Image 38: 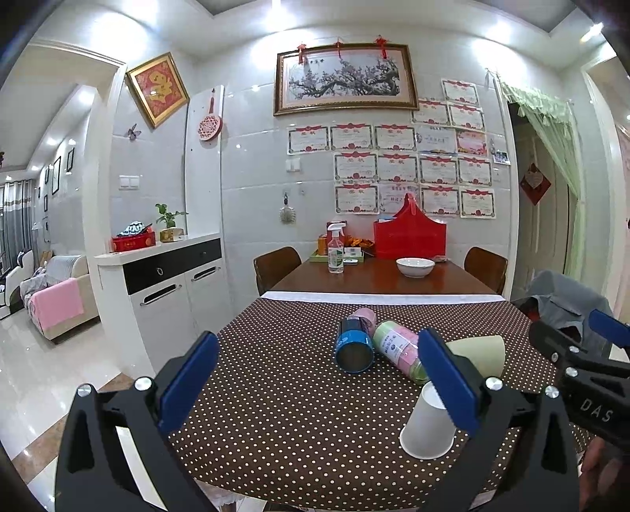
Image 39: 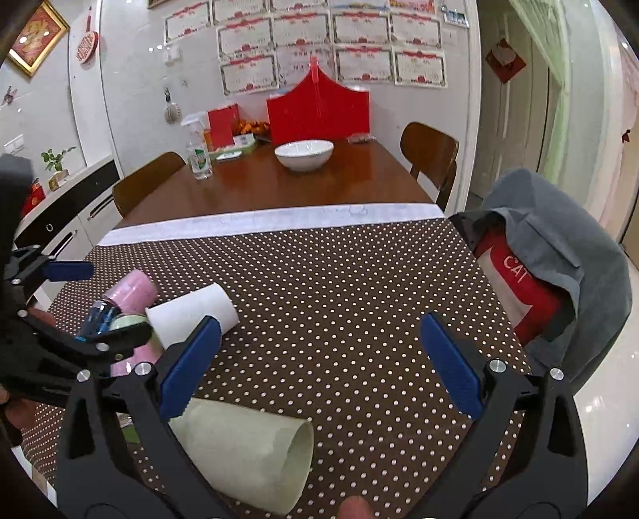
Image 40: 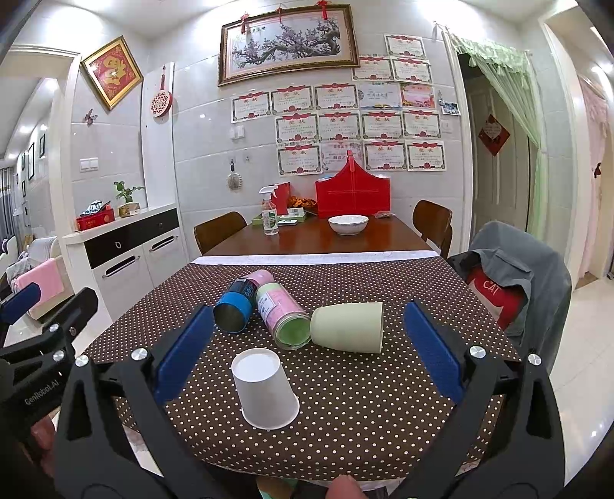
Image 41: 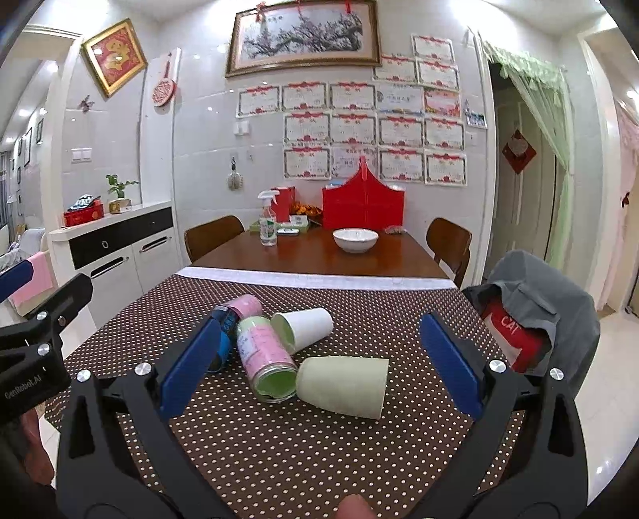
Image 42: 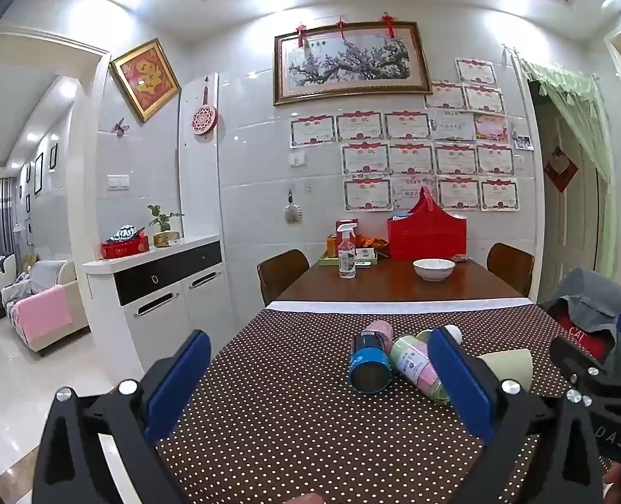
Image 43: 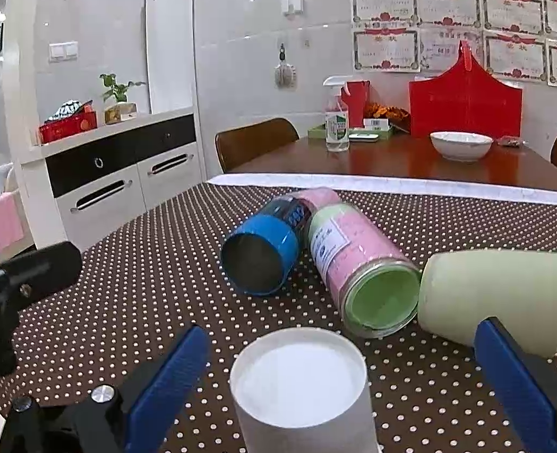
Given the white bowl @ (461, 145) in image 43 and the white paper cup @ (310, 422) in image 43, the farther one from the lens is the white bowl.
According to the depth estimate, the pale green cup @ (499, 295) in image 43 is 0.18 metres from the camera.
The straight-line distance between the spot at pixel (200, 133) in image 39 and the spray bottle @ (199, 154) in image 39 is 0.07 metres.
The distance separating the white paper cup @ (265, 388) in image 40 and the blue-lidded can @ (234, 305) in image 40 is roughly 0.21 metres.
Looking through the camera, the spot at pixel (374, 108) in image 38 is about 1.33 metres away.
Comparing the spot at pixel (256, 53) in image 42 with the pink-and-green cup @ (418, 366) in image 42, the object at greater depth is the spot at pixel (256, 53) in image 42.
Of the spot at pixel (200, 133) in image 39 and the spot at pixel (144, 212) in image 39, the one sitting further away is the spot at pixel (200, 133) in image 39.
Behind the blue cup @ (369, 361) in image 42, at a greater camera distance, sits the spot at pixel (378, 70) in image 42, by 0.93 metres.
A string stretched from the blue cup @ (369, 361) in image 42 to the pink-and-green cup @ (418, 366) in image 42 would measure 0.08 metres.
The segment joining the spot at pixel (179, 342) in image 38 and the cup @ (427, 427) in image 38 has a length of 1.42 metres.
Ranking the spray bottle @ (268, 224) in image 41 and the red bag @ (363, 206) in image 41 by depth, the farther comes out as the red bag.
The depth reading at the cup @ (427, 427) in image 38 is 0.20 metres.
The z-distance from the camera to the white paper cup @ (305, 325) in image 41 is 0.38 metres.
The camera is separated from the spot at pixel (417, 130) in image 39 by 0.87 metres.
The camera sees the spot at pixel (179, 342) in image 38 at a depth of 1.23 metres.
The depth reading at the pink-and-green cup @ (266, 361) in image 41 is 0.28 metres.
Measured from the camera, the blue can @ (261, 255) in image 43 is 0.30 metres away.
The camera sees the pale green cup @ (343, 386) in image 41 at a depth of 0.24 metres.
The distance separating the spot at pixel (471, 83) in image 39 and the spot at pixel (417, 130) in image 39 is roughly 0.56 metres.
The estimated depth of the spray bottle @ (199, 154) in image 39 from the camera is 0.68 metres.
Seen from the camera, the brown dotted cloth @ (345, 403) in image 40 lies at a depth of 0.24 metres.
